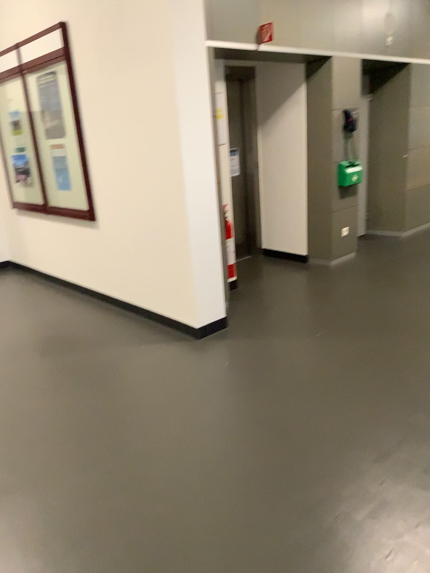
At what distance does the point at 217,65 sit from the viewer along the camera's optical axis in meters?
4.38

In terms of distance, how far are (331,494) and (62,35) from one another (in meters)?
3.82

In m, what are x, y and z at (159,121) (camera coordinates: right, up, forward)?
(-0.37, 1.08, 3.23)

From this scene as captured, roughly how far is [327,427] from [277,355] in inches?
34.8

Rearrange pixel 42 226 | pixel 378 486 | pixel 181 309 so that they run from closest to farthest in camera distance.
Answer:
pixel 378 486, pixel 181 309, pixel 42 226

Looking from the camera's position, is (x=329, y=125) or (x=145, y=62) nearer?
(x=145, y=62)

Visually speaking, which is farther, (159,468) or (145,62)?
(145,62)

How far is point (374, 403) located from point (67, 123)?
3291mm

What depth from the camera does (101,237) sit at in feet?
13.8

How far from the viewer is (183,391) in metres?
2.89

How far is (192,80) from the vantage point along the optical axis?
10.4 ft

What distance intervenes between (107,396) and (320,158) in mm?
3287

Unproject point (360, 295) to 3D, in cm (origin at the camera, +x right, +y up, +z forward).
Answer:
(133, -14, 434)

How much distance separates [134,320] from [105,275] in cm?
54

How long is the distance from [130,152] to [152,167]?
0.28 metres

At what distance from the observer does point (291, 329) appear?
3.72 metres

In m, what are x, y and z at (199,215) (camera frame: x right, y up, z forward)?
(-0.11, 0.47, 3.43)

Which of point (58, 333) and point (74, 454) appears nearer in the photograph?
point (74, 454)

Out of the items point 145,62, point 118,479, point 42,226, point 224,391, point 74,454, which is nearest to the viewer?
point 118,479

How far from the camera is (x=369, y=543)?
1.74 m

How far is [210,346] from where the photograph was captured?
137 inches

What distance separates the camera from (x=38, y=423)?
8.81 feet

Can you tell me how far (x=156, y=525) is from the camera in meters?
1.89
